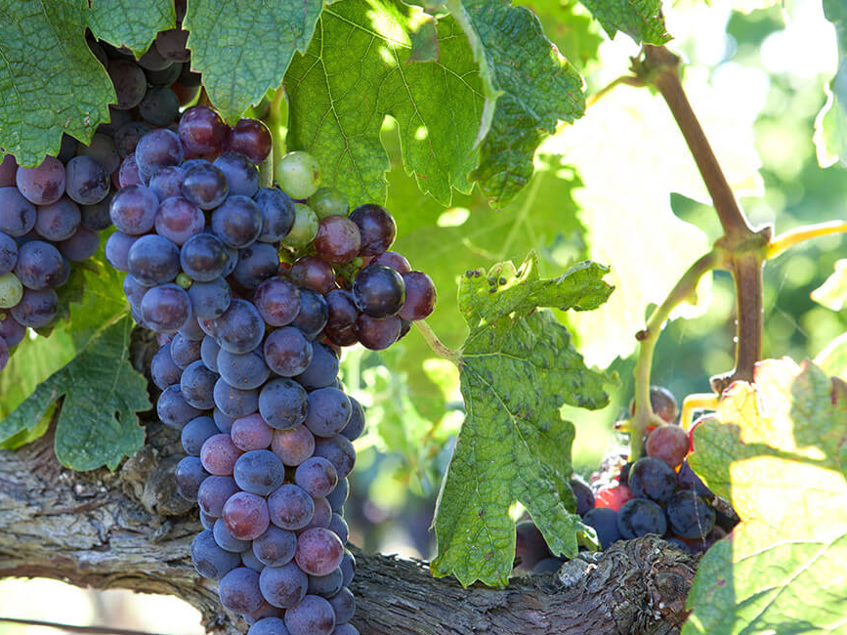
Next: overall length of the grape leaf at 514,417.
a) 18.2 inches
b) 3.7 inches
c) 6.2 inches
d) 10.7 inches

b)

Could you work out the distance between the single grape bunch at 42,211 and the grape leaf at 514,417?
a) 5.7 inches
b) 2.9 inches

a)

